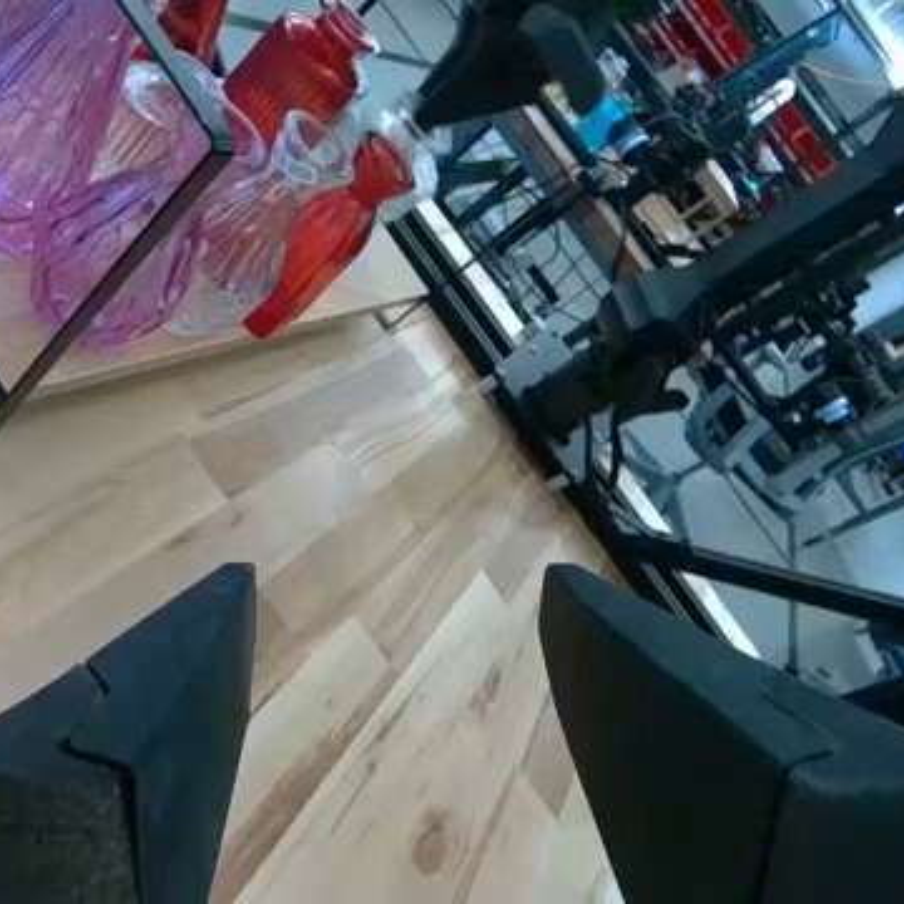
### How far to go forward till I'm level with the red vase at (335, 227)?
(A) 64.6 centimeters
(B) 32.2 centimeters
(B)

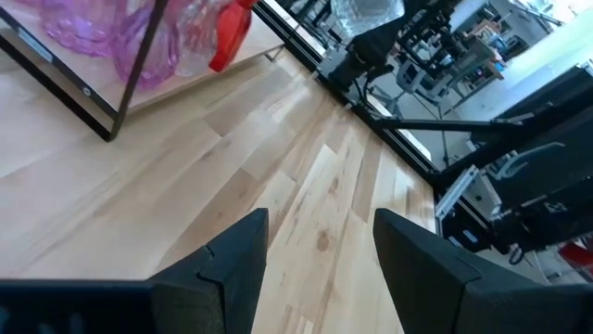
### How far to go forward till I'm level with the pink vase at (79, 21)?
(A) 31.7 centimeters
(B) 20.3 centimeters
(B)

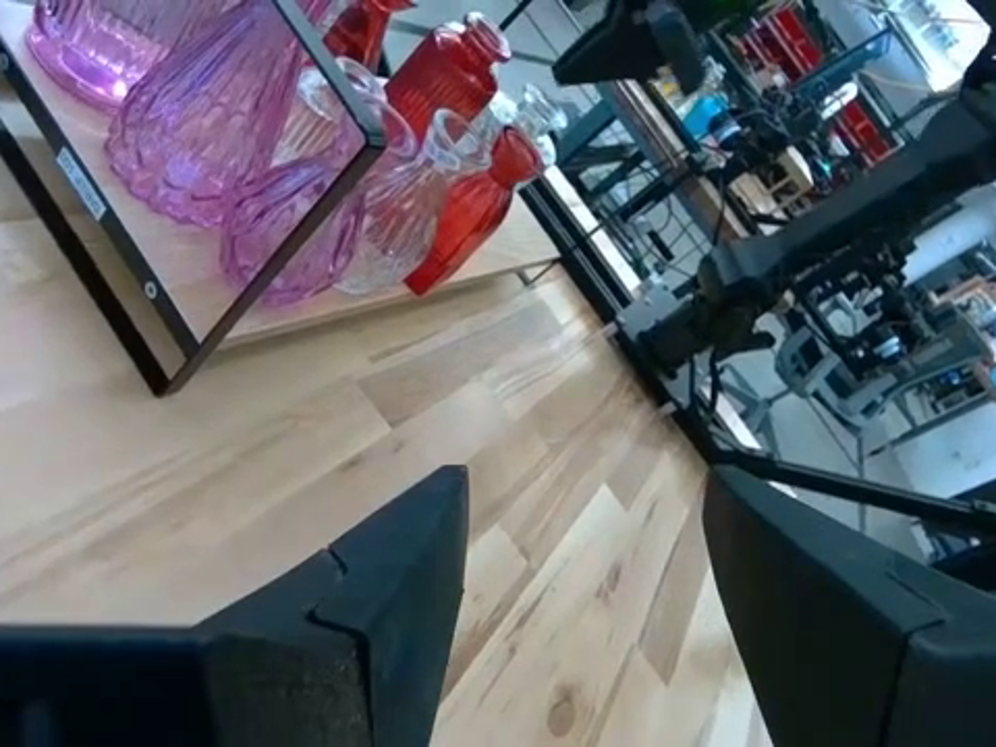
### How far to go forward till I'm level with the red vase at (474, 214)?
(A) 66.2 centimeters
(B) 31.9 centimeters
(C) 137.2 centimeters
(B)

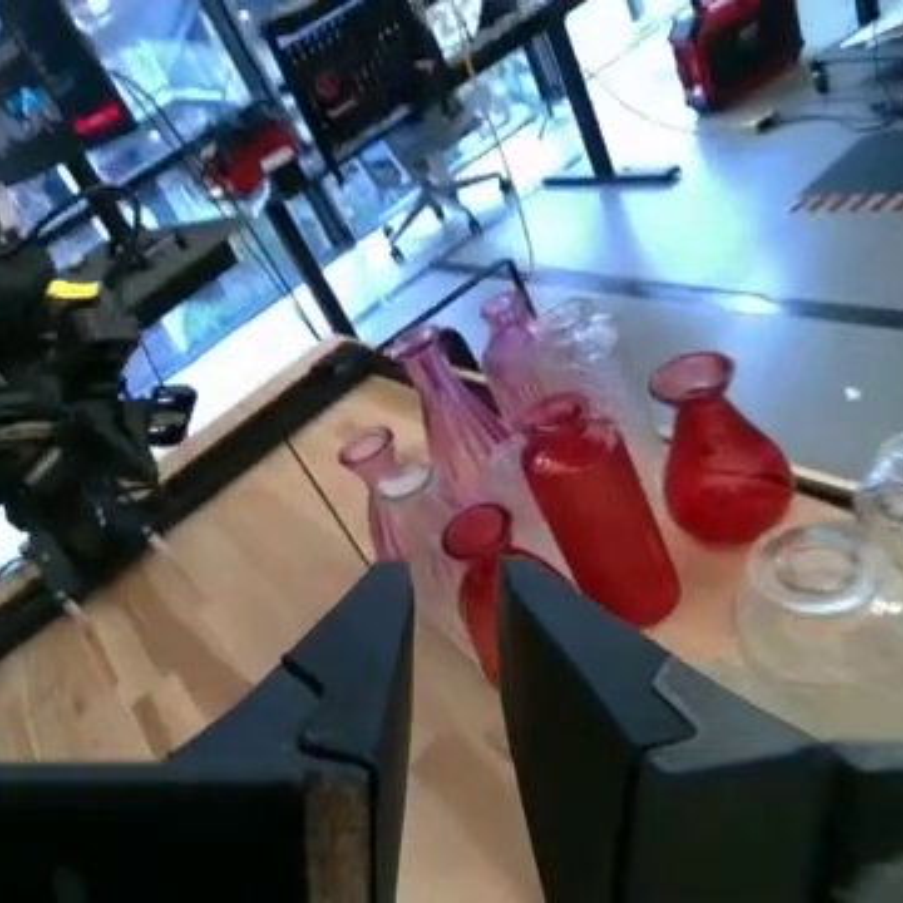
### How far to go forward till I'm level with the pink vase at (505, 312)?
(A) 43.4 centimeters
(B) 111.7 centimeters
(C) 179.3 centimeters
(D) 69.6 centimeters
(A)

